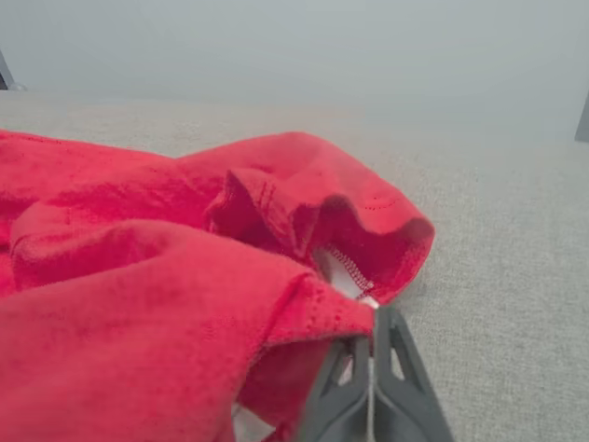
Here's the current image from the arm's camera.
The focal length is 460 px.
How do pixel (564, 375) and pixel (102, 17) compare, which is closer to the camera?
From the camera's viewpoint, the closer of pixel (564, 375) and pixel (102, 17) is pixel (564, 375).
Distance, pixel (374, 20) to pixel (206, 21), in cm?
Going straight from pixel (374, 20) to pixel (206, 21) covers 25.1cm.
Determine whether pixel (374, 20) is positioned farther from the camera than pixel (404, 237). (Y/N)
Y.
